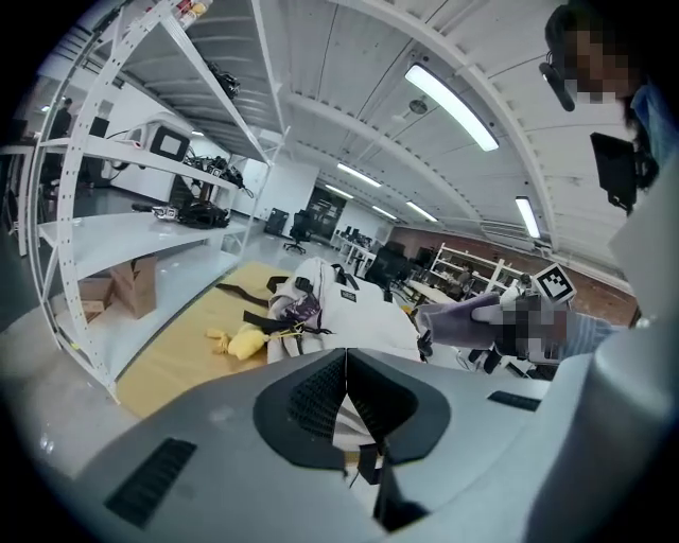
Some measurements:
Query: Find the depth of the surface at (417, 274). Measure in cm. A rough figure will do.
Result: About 452 cm from the camera.
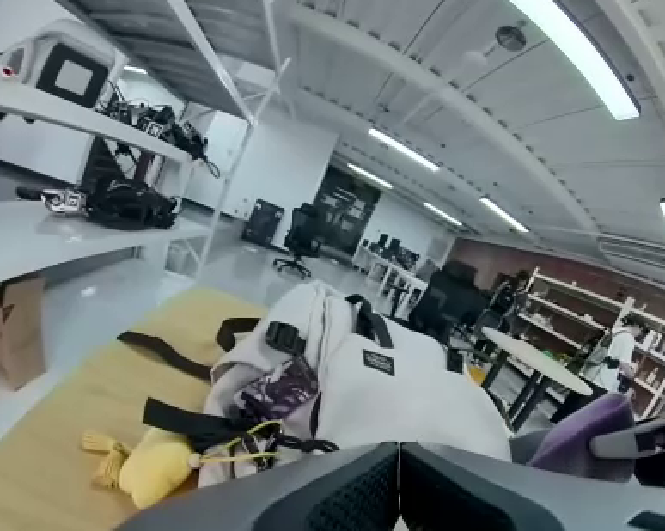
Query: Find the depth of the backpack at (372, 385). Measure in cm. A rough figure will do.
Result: About 26 cm from the camera.
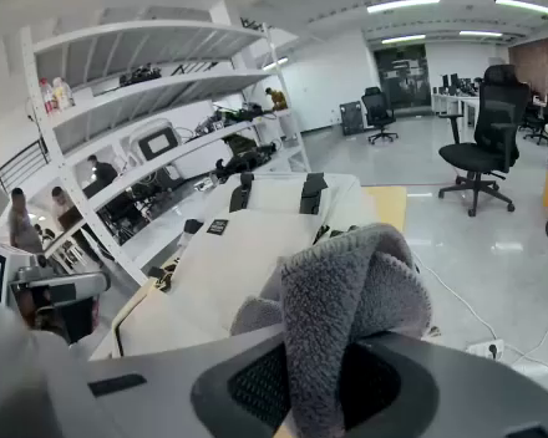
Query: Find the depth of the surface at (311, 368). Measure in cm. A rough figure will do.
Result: About 6 cm from the camera.
